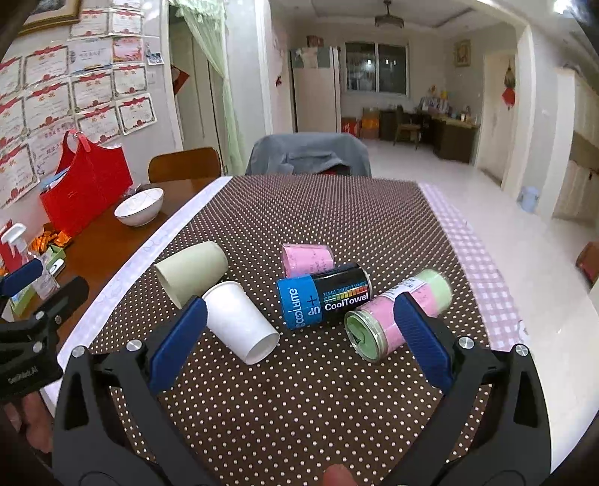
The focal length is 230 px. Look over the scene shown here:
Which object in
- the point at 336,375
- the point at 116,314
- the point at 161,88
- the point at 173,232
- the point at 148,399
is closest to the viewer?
the point at 148,399

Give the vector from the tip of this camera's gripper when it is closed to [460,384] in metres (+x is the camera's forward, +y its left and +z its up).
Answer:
(-0.084, -0.046, -0.009)

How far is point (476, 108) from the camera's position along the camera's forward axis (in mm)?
2563

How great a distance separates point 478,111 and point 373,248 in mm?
4007

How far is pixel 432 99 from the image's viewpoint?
3633 mm

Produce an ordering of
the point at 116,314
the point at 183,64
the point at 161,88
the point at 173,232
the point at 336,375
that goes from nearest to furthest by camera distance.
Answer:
the point at 336,375, the point at 116,314, the point at 173,232, the point at 161,88, the point at 183,64

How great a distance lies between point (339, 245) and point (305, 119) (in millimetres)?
3577

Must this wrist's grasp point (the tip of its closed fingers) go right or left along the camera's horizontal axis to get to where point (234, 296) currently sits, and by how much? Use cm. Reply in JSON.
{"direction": "left", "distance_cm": 7.8}

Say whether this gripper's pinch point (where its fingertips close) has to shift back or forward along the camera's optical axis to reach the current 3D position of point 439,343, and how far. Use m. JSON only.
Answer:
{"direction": "back", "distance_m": 0.063}

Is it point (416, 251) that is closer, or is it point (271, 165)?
point (416, 251)

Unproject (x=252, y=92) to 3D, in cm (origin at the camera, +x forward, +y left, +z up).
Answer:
(194.4, 47.6, 137.2)

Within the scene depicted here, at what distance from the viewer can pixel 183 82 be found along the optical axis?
172.8 centimetres

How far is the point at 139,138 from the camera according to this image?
997 mm

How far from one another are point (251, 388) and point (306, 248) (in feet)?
0.657

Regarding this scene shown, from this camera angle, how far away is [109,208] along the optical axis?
0.678 metres

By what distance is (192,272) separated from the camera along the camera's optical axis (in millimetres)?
296

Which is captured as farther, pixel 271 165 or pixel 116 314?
pixel 271 165

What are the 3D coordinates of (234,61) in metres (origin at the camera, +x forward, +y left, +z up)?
(1.758, 0.651, 1.678)

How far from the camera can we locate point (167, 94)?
1133 millimetres

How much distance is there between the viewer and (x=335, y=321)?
0.286m

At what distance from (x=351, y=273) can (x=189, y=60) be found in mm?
2485

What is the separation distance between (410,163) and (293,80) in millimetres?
2216

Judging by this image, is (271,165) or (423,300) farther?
(271,165)

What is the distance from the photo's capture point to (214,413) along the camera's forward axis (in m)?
0.181

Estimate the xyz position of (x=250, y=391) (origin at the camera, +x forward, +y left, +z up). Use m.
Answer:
(0.210, 0.056, -0.179)

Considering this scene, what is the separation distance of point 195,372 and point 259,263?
21.5cm

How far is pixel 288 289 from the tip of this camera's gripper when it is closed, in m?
0.135
